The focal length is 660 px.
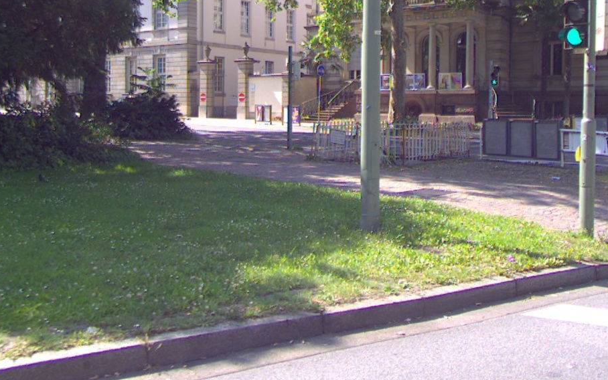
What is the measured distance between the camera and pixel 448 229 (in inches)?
299

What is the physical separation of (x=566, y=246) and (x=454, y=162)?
8.04 metres

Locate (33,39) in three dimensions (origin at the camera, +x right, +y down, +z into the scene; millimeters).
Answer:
(-4764, -2530, 11064)

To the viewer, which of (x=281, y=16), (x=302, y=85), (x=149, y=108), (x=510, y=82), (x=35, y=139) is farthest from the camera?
(x=281, y=16)

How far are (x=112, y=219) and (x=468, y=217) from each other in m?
4.22

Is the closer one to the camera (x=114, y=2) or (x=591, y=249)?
(x=591, y=249)

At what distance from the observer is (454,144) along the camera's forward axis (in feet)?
57.6

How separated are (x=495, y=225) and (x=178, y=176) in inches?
215

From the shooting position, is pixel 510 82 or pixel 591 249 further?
pixel 510 82

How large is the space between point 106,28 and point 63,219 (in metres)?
6.16

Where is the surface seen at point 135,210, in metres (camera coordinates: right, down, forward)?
(-2.02, 0.24, 7.83)

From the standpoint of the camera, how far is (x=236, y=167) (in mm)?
12201

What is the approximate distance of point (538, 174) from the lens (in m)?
13.1

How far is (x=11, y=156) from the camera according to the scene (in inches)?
461

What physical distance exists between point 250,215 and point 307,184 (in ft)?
7.64

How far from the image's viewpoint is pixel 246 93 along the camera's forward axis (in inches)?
1787

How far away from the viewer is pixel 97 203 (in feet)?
27.1

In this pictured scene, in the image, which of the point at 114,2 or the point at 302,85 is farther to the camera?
the point at 302,85

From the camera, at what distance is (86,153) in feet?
43.1

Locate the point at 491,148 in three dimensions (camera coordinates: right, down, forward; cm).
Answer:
(483, -107, 1753)

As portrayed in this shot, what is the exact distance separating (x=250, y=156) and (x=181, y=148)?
240 cm

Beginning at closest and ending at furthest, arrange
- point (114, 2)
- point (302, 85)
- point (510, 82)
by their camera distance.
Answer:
1. point (114, 2)
2. point (510, 82)
3. point (302, 85)

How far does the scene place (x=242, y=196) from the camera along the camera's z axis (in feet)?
30.6
